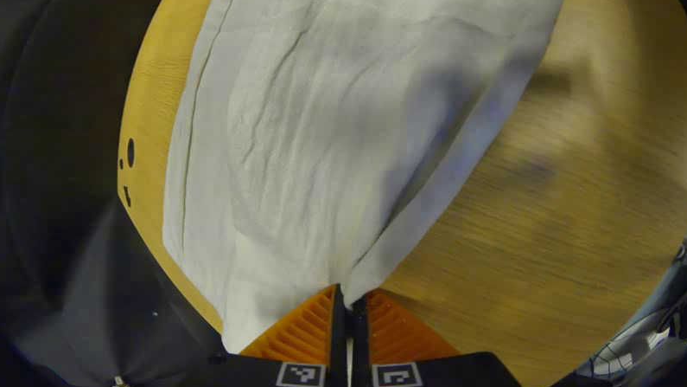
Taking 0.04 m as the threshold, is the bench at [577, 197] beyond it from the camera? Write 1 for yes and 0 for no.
1

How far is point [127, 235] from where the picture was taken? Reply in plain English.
It's roughly 0.474 m from the lens.

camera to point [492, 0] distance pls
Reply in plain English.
It's 0.078 m away.

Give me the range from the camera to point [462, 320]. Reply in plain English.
The depth is 0.120 m.

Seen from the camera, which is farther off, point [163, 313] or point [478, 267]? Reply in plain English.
Point [163, 313] is the more distant one.

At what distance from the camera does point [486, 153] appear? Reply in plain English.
The depth is 0.106 m.

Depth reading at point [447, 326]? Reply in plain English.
Point [447, 326] sits about 0.125 m away.

